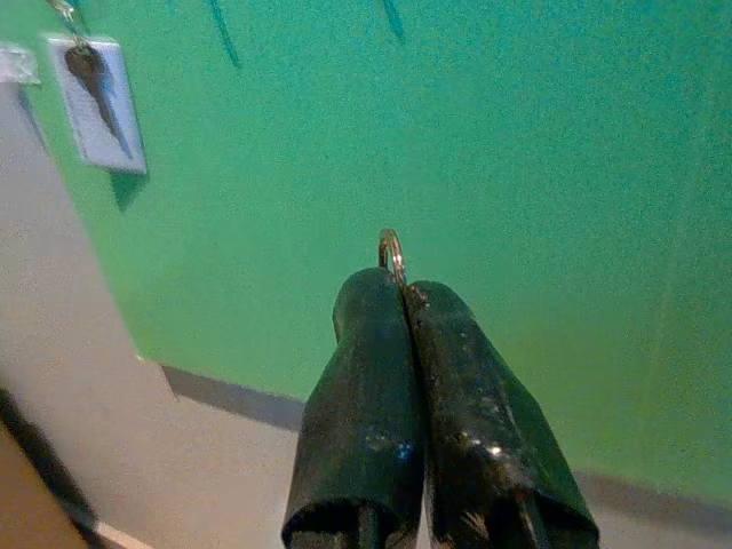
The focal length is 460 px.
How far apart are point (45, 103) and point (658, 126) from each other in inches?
14.39

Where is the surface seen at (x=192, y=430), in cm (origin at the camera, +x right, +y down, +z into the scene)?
(-18.0, 17.1, 49.0)

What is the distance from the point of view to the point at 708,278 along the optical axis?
0.19 m

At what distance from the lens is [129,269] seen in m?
0.36

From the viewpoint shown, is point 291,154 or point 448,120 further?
point 291,154

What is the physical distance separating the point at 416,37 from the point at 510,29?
0.04 meters

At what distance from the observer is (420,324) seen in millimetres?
77

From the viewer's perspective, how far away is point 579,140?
18.9 cm

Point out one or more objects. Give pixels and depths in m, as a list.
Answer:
- green wall [515,136]: 0.199 m

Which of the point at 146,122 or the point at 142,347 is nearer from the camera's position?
the point at 146,122

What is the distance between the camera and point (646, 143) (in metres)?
0.18

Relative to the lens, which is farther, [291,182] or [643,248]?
[291,182]

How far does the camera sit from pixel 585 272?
21.4 cm

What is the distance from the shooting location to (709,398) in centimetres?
21.7

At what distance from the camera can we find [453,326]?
0.240 feet

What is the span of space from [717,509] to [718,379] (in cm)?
10.1

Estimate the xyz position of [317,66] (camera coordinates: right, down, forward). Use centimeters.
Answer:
(-2.1, -9.9, 22.2)

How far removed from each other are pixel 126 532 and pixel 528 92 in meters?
0.98
